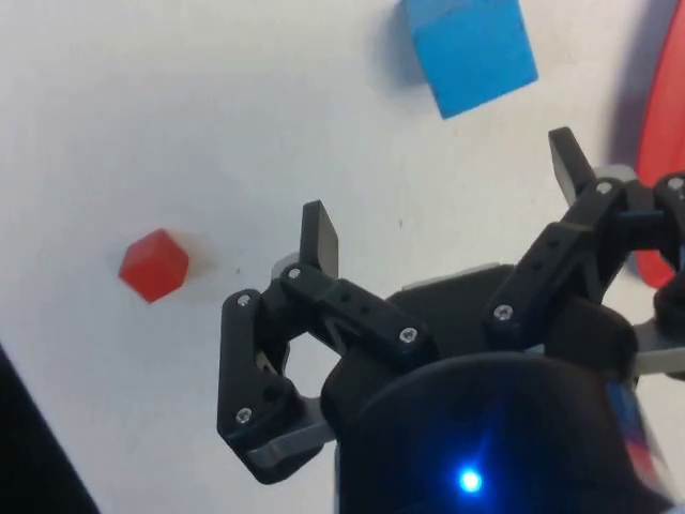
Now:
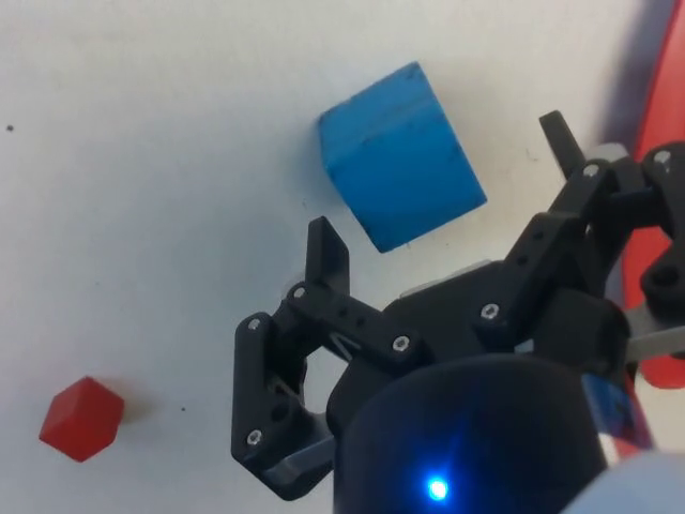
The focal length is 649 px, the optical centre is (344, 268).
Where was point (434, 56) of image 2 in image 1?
out of view
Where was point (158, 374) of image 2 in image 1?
[224, 232]
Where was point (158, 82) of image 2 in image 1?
out of view
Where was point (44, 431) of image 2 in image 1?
[122, 270]
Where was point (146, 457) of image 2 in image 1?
[200, 315]
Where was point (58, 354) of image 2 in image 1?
[137, 204]
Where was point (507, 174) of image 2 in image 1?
[558, 59]
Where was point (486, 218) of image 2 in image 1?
[534, 101]
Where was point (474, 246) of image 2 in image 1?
[520, 129]
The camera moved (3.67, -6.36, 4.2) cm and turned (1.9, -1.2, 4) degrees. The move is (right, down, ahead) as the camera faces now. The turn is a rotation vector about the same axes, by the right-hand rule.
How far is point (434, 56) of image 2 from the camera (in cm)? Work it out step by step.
In image 1: out of view, so can't triangulate
Depth: about 27.8 cm
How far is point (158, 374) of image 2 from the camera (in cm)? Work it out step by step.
In image 1: (224, 232)
Lens distortion: small
Without the rotation = (224, 232) rotated by (-1.9, 1.2, -4) degrees = (237, 262)
Shift in y = 262 - 374 = -112 px
Pixels from centre = 262 - 268 = -6 px
Depth = (focal length * move down - pixels from centre * move ahead) / shift = (649 * (-6.36) - (-6) * 4.2) / (-112) = (-4127.64 - (-25.2)) / (-112) = -4102.44 / (-112) = 36.6 cm
